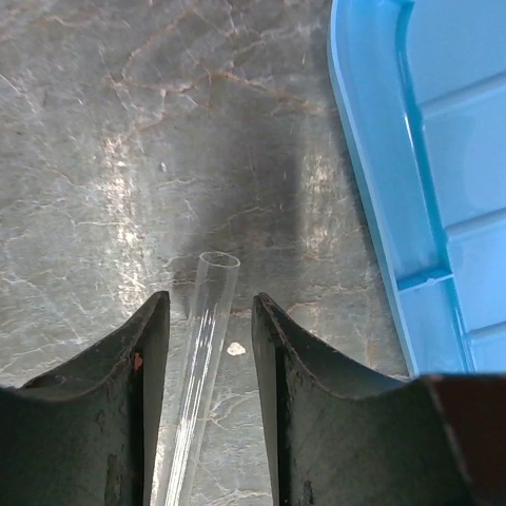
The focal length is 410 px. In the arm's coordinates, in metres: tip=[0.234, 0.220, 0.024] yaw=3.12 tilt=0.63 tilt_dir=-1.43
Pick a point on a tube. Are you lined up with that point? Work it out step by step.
Tube: pixel (218, 268)
Going straight down, the gripper lands at: (213, 291)
Error right in the picture ≈ 0.002 m
Error up in the picture ≈ 0.009 m
Picture right, in the arm's axes = (cos(yaw), sin(yaw)) = (cos(3.12), sin(3.12)) = (-1.000, 0.022)
Picture up, in the arm's axes = (-sin(yaw), cos(yaw)) = (-0.022, -1.000)
Move = error right × picture right + error up × picture up = 0.002 × (-1.000, 0.022) + 0.009 × (-0.022, -1.000) = (-0.002, -0.009) m
Goal = tip + move = (0.234, 0.220) + (-0.002, -0.009) = (0.232, 0.211) m
Distance to move = √((-0.002)² + (-0.009)²) = 0.009 m
Lined up (within 0.02 m)? 0.009 < 0.02, so yes
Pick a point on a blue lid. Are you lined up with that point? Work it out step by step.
Blue lid: pixel (443, 83)
Going straight down, the gripper lands at: (213, 291)
Error right in the picture ≈ 0.072 m
Error up in the picture ≈ 0.073 m
Picture right, in the arm's axes = (cos(yaw), sin(yaw)) = (cos(3.12), sin(3.12)) = (-1.000, 0.022)
Picture up, in the arm's axes = (-sin(yaw), cos(yaw)) = (-0.022, -1.000)
Move = error right × picture right + error up × picture up = 0.072 × (-1.000, 0.022) + 0.073 × (-0.022, -1.000) = (-0.074, -0.071) m
Goal = tip + move = (0.234, 0.220) + (-0.074, -0.071) = (0.160, 0.149) m
Distance to move = √((-0.074)² + (-0.071)²) = 0.103 m
Lined up (within 0.02 m)? 0.103 ≥ 0.02, so no
